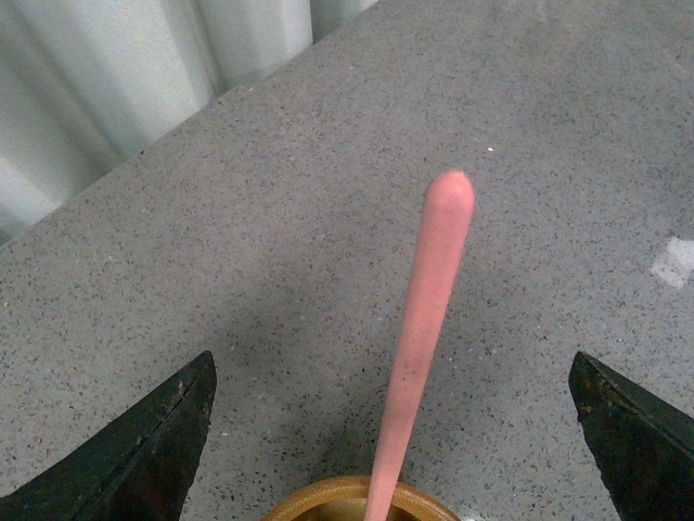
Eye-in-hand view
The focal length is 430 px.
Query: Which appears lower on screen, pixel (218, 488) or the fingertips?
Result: pixel (218, 488)
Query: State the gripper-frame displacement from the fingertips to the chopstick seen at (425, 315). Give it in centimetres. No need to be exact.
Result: right 1 / up 2 / back 1
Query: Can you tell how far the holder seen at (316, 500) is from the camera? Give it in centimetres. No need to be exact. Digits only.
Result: 13
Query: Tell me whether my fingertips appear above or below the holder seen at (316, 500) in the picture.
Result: above
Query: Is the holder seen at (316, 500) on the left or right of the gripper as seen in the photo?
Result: left
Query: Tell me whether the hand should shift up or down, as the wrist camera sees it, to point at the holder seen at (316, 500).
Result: down
